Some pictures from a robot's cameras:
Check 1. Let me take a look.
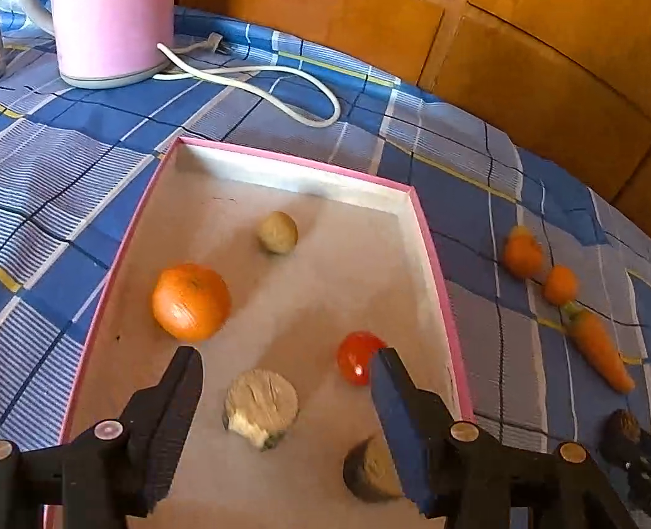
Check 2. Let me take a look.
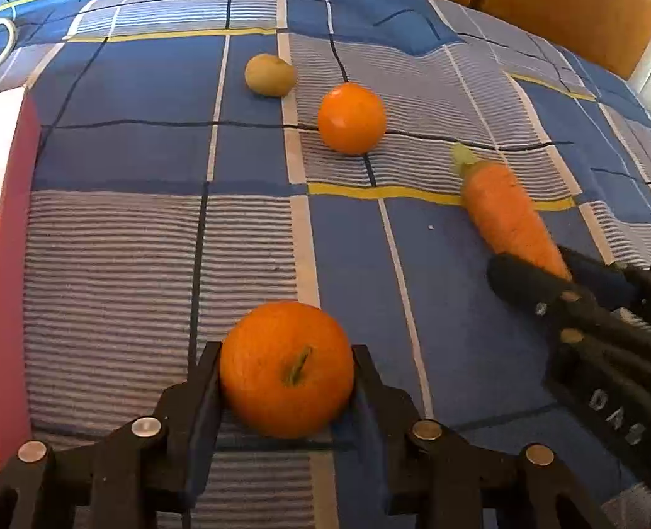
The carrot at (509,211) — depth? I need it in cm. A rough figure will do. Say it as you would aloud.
Sixteen centimetres.
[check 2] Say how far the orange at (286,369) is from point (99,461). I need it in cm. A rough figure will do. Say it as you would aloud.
Five centimetres.
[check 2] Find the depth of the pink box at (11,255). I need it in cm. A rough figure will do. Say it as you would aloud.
Eleven centimetres.
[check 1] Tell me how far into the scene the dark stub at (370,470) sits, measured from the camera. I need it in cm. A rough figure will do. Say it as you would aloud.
Fifteen centimetres.
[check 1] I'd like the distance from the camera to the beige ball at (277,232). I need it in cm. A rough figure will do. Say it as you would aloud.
Twenty-four centimetres.
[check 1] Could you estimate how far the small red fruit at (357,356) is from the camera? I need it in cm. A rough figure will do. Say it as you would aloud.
Twenty centimetres.
